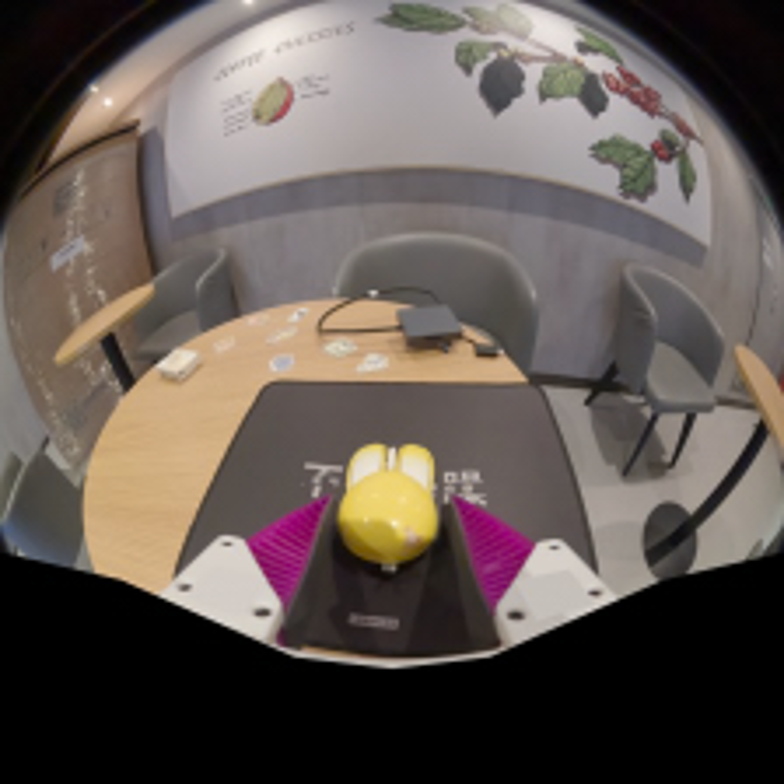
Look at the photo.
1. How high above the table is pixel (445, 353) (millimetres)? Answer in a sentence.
It's 0 mm up.
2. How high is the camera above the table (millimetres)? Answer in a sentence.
The camera is at 199 mm.
